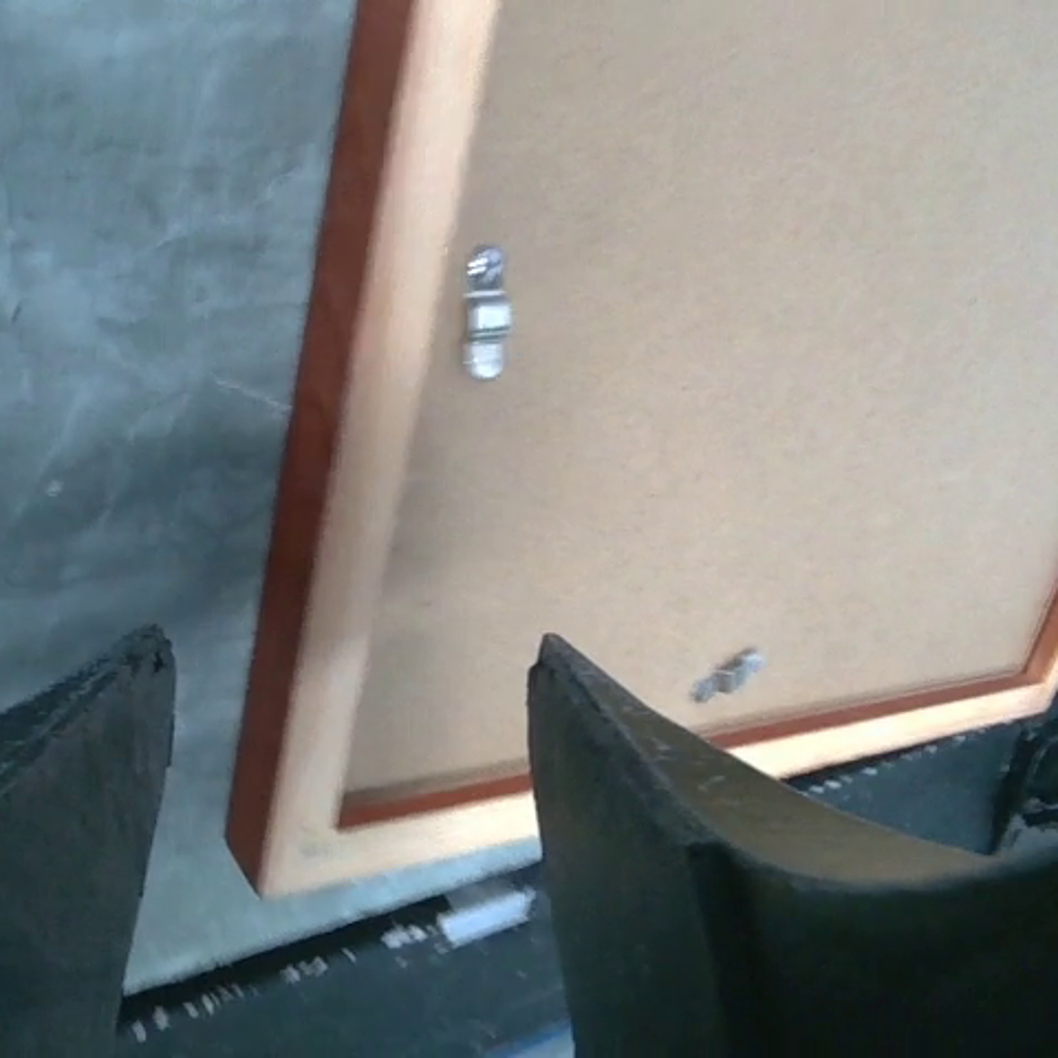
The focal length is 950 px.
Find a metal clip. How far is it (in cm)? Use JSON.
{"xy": [486, 298], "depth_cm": 17.4}
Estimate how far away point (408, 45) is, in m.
0.142
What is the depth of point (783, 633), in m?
0.268
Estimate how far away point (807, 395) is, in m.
0.233
